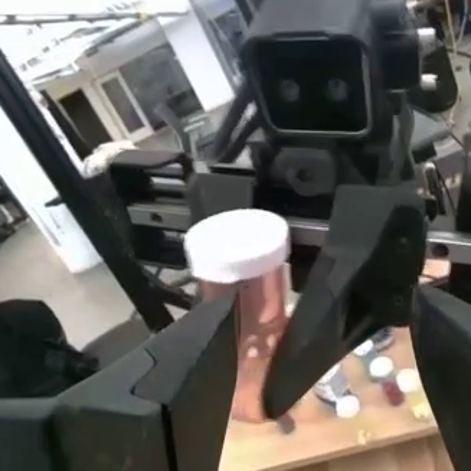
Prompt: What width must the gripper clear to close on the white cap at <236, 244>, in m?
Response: 0.026 meters.

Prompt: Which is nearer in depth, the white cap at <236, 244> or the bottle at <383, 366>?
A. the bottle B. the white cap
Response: B

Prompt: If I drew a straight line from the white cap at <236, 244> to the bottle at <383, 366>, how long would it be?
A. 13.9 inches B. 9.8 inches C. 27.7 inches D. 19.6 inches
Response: D

